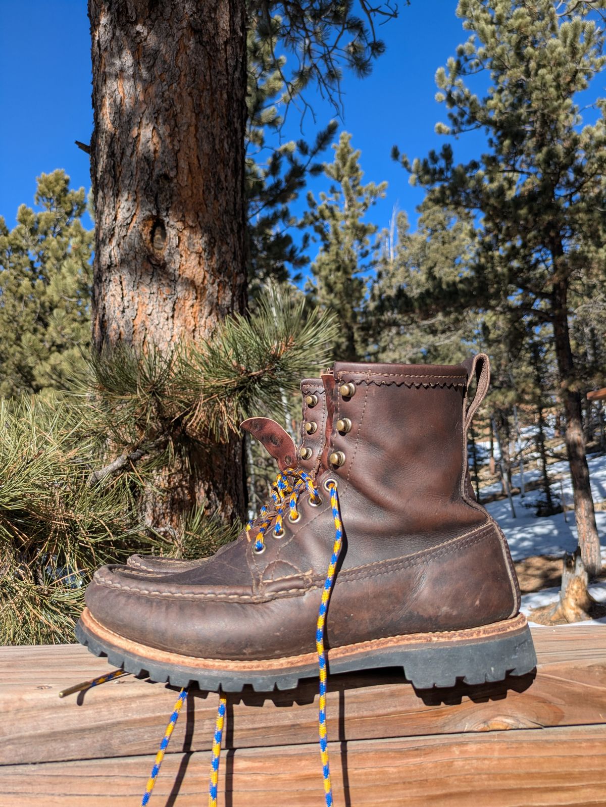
How far does the lug rubber outsole near (373,654) lie from the point of view of this shot in centimeters?
roughly 53.3 centimetres
From where this photo was taken, how far away is pixel (221,622) in centimeters?
roughly 51.9 centimetres
Now find how far the lug rubber outsole near (373,654) is from pixel (192,657). Use centimeters.
roughly 12.4 centimetres
Tell me how far into the scene pixel (496,602) sits, measured from the camera. Use centimeters.
roughly 54.8 centimetres
Find the real distance, not the image one, between pixel (426,555) and pixel (496,602). Use centimeters.
roughly 6.0 centimetres
